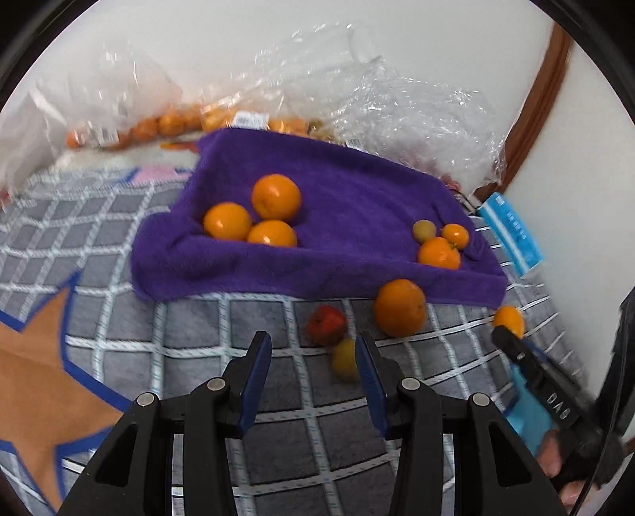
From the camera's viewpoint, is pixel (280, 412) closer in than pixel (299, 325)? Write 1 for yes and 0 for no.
1
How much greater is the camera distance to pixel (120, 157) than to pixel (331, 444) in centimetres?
10.1 cm
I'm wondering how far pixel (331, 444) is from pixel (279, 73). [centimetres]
41.3 cm
